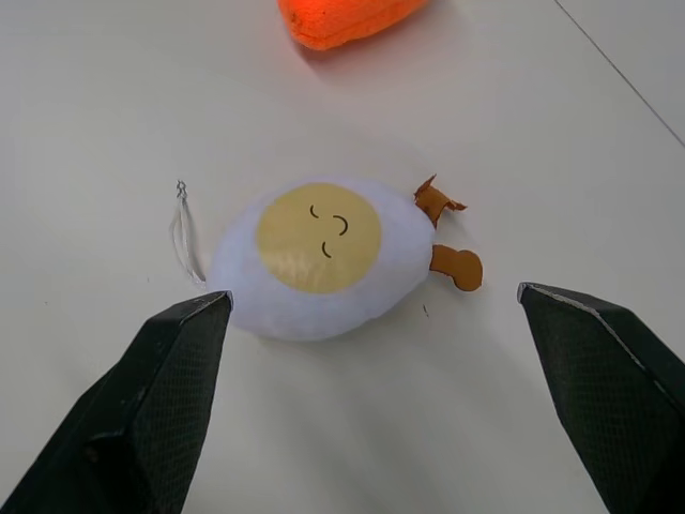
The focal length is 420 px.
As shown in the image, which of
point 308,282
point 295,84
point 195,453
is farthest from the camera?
point 295,84

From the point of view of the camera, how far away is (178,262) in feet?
0.604

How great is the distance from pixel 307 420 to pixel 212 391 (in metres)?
0.086

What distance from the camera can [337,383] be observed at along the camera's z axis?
173mm

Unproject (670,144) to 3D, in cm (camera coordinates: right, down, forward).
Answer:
(19.5, -6.6, 24.4)

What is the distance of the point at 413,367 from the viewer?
0.179m

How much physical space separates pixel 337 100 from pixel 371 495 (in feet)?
0.604

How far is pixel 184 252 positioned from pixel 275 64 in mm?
110

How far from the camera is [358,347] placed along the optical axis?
0.179 meters

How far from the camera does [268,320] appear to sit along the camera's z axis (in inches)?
6.16

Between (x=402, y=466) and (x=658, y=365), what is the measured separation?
128 mm

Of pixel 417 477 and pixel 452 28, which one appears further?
pixel 452 28

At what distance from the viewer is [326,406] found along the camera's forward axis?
17.0cm

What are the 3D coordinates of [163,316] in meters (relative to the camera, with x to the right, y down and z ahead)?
(-0.032, 0.011, 0.077)

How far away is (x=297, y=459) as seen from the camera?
161 millimetres

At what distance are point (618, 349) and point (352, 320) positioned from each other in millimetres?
103

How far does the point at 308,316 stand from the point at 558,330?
0.294 feet

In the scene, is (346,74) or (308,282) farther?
(346,74)

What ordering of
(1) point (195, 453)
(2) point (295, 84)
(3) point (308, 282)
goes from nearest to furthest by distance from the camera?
1. (1) point (195, 453)
2. (3) point (308, 282)
3. (2) point (295, 84)

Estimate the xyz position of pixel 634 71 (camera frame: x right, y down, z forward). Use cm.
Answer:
(18.0, -11.3, 25.3)

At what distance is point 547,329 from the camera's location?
90 millimetres

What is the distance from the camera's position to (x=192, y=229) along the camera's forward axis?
0.625ft
